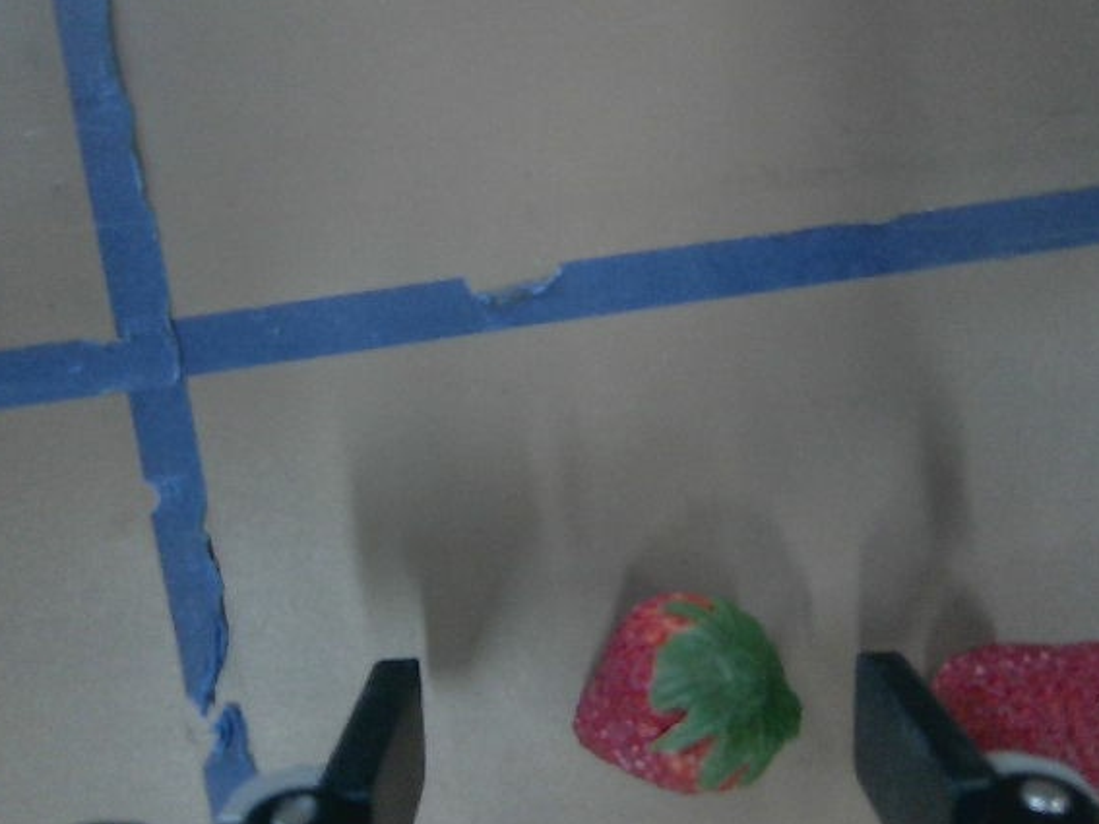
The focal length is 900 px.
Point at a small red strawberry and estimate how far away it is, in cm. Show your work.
Pixel: (690, 706)
Edge pixels: (605, 649), (784, 743)
Size in pixels = √((784 - 605)² + (743 - 649)²) = 202 px
True size ≈ 3.1 cm
Depth = focal length × true size / size in pixels = 900 × 3.1 / 202 = 13.8 cm
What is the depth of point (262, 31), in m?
0.147
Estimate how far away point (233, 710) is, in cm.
16.0
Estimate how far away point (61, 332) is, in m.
0.151
